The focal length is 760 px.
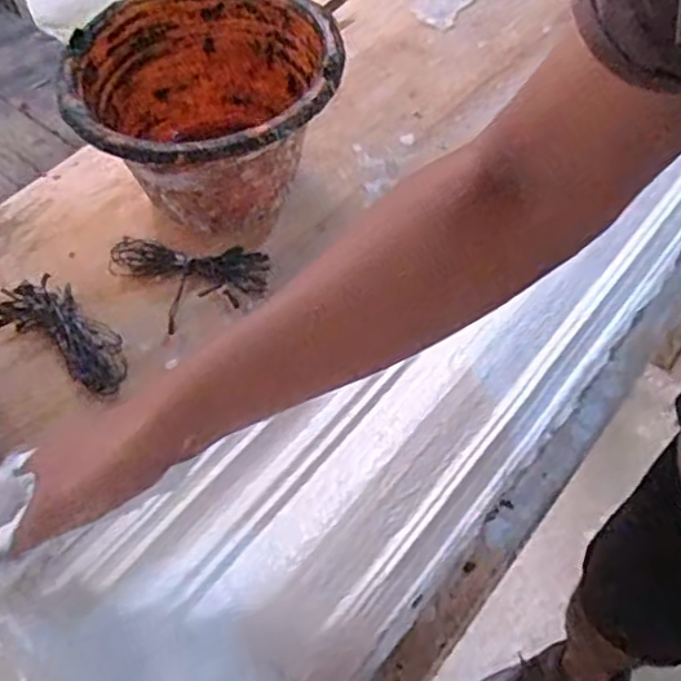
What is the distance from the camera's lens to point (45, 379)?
668 mm

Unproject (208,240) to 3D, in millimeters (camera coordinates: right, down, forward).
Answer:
(-136, -104, 766)

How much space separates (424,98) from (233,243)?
0.977 feet

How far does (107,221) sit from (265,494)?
14.96 inches

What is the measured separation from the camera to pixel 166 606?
0.497m

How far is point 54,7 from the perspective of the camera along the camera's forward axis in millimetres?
2296

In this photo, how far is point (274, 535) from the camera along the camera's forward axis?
0.523 metres

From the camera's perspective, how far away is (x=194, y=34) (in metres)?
0.763

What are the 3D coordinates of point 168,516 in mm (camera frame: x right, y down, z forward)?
(-119, 118, 529)

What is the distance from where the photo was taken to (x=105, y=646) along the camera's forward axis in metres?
0.476

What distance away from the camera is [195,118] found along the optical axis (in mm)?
817

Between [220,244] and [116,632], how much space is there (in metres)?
0.401

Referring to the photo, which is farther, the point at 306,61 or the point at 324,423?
the point at 306,61

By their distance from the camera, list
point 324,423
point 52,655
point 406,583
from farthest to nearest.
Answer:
point 324,423
point 406,583
point 52,655

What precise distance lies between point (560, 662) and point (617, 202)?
1005 mm

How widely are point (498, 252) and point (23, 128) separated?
43.38 inches

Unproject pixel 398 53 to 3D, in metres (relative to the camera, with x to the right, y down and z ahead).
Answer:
(0.071, -0.359, 0.924)

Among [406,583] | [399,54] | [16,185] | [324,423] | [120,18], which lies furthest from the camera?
[16,185]

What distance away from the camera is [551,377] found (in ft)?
1.953

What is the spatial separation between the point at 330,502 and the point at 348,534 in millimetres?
24

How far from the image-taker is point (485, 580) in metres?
0.580

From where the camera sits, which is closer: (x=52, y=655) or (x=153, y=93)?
(x=52, y=655)

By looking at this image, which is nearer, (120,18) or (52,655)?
(52,655)
